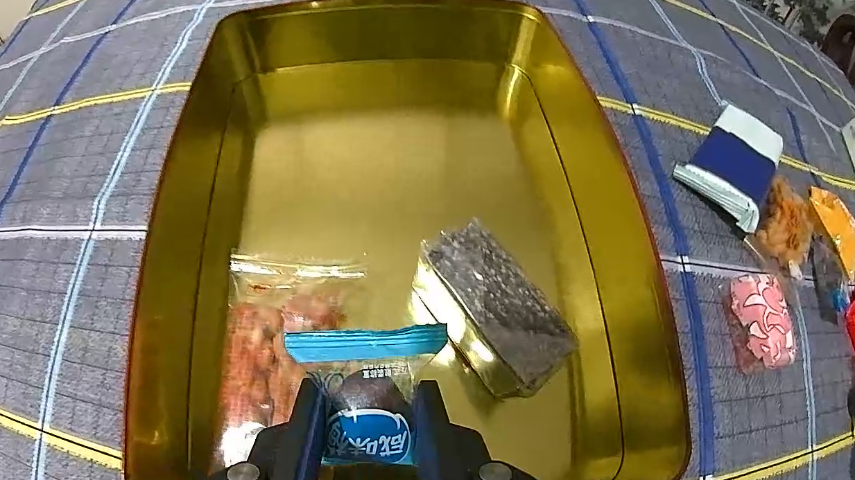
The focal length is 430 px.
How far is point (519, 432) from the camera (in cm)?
15.0
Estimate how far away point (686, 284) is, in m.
0.170
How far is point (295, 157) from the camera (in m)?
0.205
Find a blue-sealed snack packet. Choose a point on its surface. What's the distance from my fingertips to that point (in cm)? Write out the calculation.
Where the fingertips would meet: pixel (370, 394), depth ≈ 13.1 cm
Blue-sealed snack packet: pixel (366, 370), depth ≈ 11.2 cm
Ahead = object depth - fingertip depth = 11.2 - 13.1 = -1.9 cm
Right of the fingertips ≈ -0.1 cm
Down from the fingertips ≈ -1.2 cm
Straight-line distance = sqrt(ahead^2 + right^2 + down^2) = sqrt((-1.9)^2 + (-0.1)^2 + (-1.2)^2) = 2.2 cm
